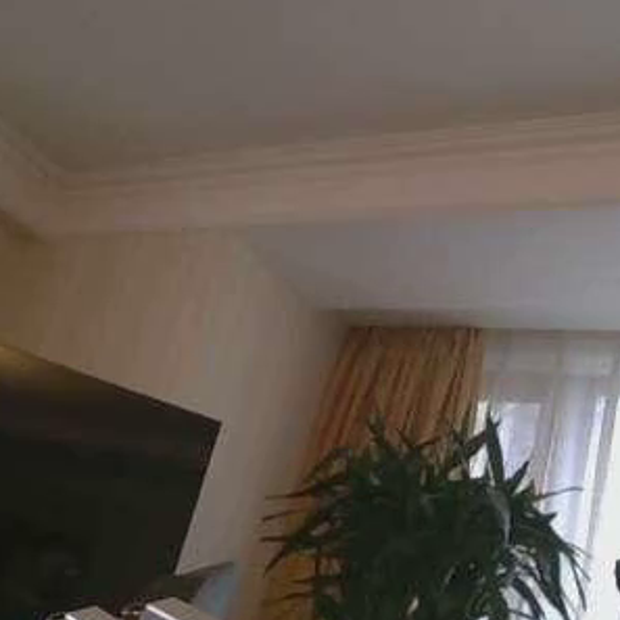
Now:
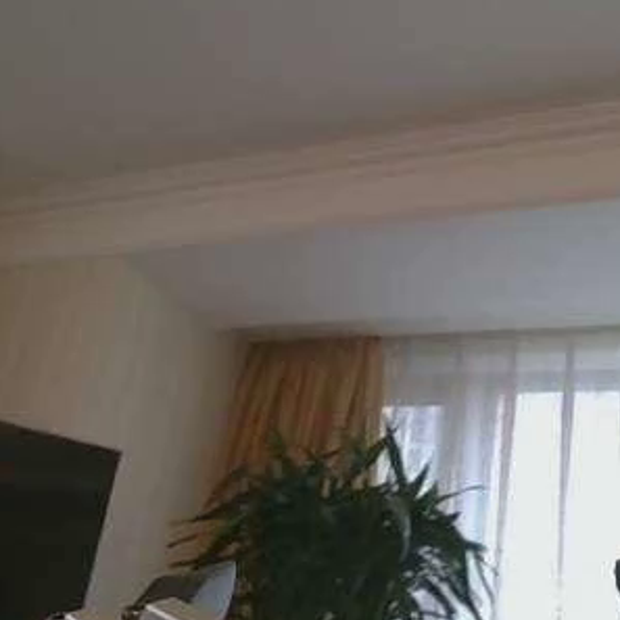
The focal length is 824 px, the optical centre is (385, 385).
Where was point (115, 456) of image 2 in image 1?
[215, 426]
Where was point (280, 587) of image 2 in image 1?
[371, 571]
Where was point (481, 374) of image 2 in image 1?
[582, 375]
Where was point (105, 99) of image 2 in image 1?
[231, 72]
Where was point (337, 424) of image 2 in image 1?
[433, 414]
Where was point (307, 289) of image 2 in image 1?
[414, 275]
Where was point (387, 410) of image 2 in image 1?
[484, 403]
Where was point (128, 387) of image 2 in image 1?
[230, 360]
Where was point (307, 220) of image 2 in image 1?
[422, 204]
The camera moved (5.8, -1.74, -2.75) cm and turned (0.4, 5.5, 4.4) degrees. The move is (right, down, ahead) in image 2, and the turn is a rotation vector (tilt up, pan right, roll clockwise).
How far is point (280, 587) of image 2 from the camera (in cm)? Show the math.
Match in image 1: (371, 571)
Lens distortion: small
Corrected for the turn = (371, 571) rotated by (-0.4, -5.5, -4.4) degrees = (306, 582)
Disparity in x = 306 - 280 = 26 px
Pixels from centre = 306 - 385 = -79 px
Depth = (focal length · move right - pixels from centre · move ahead) / disparity = (824 · 5.8 - (-79) · (-2.75)) / 26 = (4779.2 - 217.25) / 26 = 4561.95 / 26 = 175.5 cm
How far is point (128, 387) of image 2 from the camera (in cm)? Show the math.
Match in image 1: (230, 360)
Lens distortion: small
Corrected for the turn = (230, 360) rotated by (-0.4, -5.5, -4.4) degrees = (145, 381)
Disparity in x = 145 - 128 = 17 px
Pixels from centre = 145 - 385 = -240 px
Depth = (focal length · move right - pixels from centre · move ahead) / disparity = (824 · 5.8 - (-240) · (-2.75)) / 17 = (4779.2 - 660) / 17 = 4119.2 / 17 = 242.3 cm
